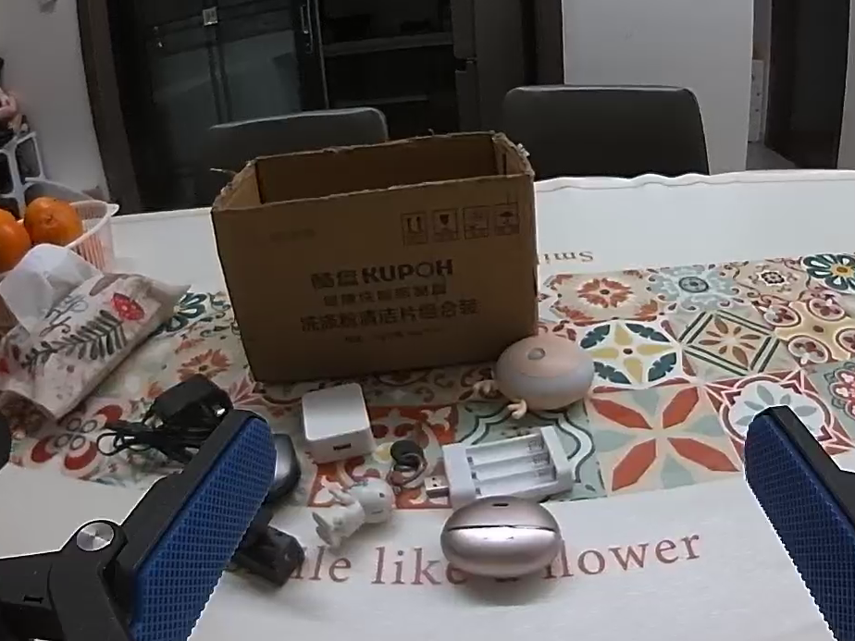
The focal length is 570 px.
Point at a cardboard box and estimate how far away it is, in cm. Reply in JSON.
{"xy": [379, 261], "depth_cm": 38.8}
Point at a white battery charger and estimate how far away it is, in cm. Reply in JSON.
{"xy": [511, 469], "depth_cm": 33.6}
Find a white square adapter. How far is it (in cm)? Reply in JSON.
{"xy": [335, 423], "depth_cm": 35.3}
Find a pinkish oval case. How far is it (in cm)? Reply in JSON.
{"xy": [501, 538], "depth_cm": 26.1}
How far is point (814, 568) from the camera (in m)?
0.073
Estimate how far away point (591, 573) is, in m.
0.267
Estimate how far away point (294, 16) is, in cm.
155.0
